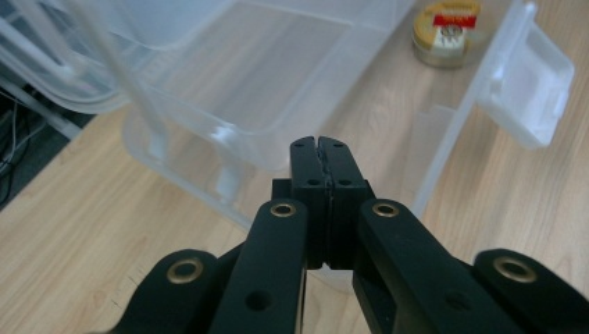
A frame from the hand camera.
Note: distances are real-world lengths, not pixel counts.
[request] So how far is the spot at 84,242 from the spot at 391,153?
[reply] 0.29 m
[request] 0.081 m: is the spot at 189,256 farther than that from the camera? (Y/N)
[reply] N
[request] Which sits in front relative to the camera, the spot at 27,259 or the spot at 225,262?
[reply] The spot at 225,262
[request] What is the true 3D distance from the spot at 225,262 to the spot at 448,31?
[reply] 0.29 m
[request] Is the spot at 391,153 nearer than 0.5 m to the camera or not? (Y/N)
[reply] Y
[request] How far does the spot at 84,242 lie from the point of view of this shot?
[reply] 0.28 m
[request] What depth does the camera see the spot at 209,201 at?
[reply] 0.27 m
[request] distance camera the spot at 448,31
[reply] 0.27 m
